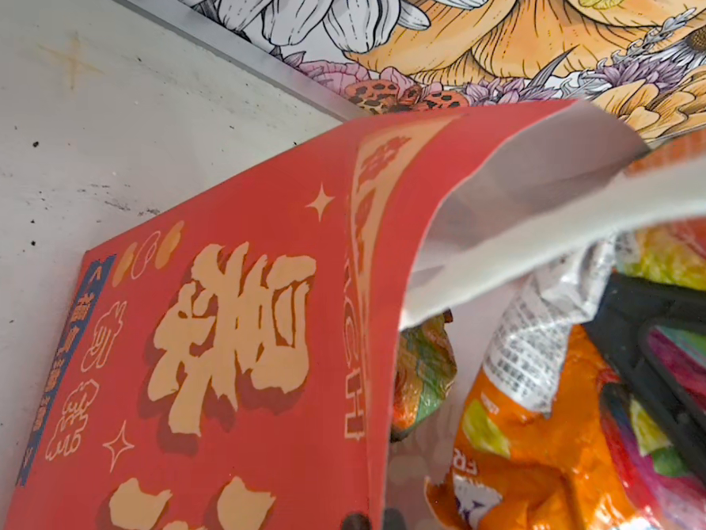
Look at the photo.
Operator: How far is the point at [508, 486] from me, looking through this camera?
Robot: 13.3 cm
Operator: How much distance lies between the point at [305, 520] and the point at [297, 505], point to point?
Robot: 0.4 cm
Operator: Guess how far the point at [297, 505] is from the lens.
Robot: 10.3 cm
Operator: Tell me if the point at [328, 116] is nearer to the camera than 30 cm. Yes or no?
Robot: no
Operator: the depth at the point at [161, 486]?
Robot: 13.9 cm
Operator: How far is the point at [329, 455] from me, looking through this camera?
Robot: 10.0 cm
